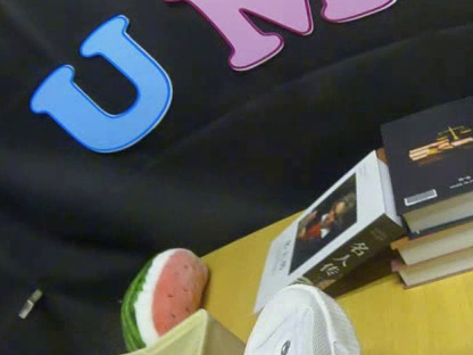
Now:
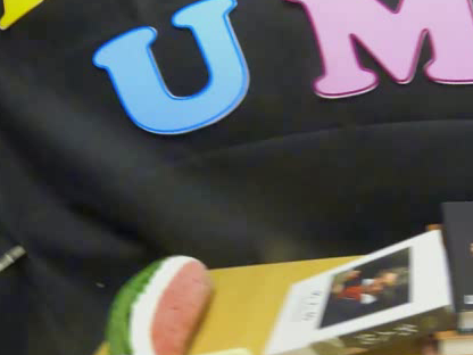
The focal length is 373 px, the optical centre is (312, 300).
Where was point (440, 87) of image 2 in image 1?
[343, 26]
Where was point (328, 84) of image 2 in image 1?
[240, 58]
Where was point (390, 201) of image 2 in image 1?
[348, 145]
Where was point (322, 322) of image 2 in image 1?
[292, 267]
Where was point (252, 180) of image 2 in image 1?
[211, 163]
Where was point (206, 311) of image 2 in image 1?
[205, 291]
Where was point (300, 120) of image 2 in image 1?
[230, 97]
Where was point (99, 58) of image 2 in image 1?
[36, 106]
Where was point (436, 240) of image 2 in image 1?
[376, 160]
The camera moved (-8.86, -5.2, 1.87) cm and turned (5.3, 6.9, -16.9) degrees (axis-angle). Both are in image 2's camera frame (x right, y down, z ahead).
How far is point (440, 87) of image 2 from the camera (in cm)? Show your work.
In image 1: (343, 26)
Lens distortion: too large to triangulate
Estimated depth ≈ 57.1 cm
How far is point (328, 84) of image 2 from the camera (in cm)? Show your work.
In image 1: (240, 58)
Lens distortion: too large to triangulate
Estimated depth ≈ 60.3 cm
